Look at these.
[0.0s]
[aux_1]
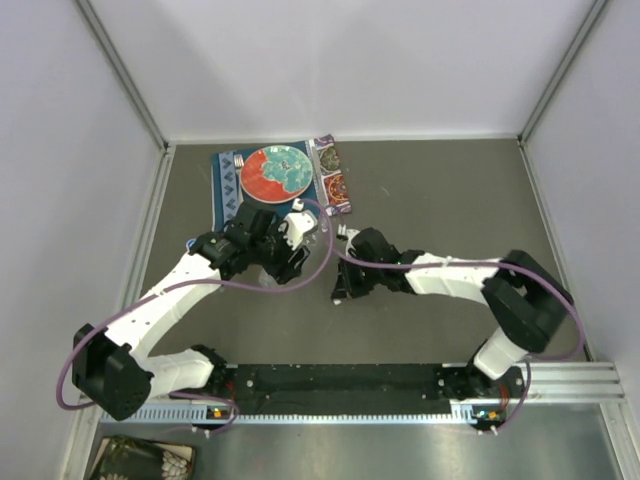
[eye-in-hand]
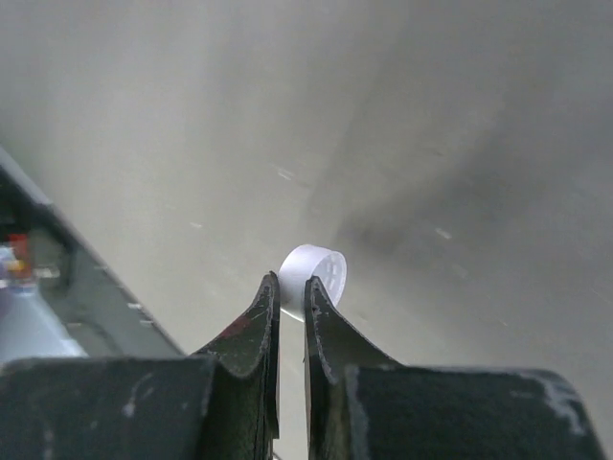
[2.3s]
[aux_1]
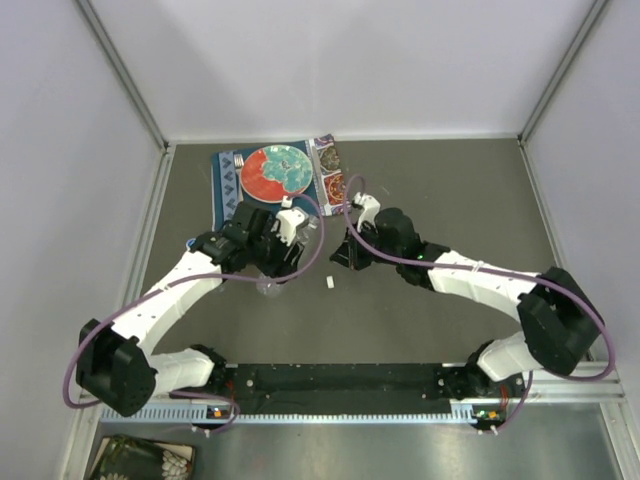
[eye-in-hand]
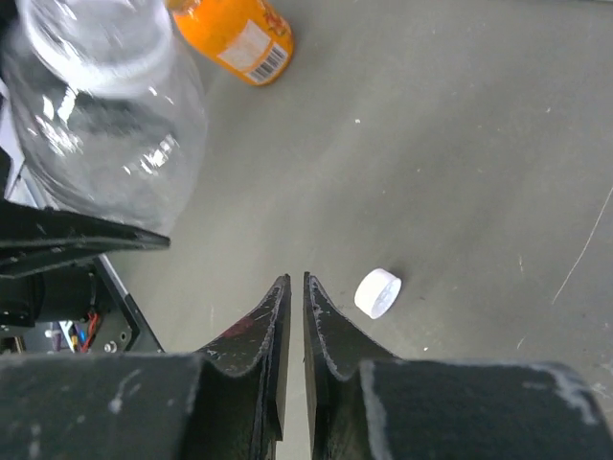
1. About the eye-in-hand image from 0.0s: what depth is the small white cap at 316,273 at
The camera is 141 mm from the small white cap at 316,273.
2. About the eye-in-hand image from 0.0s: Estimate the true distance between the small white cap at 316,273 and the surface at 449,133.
It's about 71 mm.
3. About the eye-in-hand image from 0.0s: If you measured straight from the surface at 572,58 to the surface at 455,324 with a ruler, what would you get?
roughly 102 mm
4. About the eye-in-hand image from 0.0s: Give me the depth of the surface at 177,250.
Close to 243 mm.
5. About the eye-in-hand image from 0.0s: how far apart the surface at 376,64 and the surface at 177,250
167 mm or so.
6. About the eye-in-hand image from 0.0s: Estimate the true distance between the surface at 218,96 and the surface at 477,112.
Roughly 123 mm in a straight line.
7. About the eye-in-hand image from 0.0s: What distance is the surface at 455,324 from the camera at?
Approximately 156 mm.
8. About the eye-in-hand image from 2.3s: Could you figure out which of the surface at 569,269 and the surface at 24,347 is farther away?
the surface at 24,347
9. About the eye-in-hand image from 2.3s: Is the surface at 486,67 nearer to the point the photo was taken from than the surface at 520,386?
no
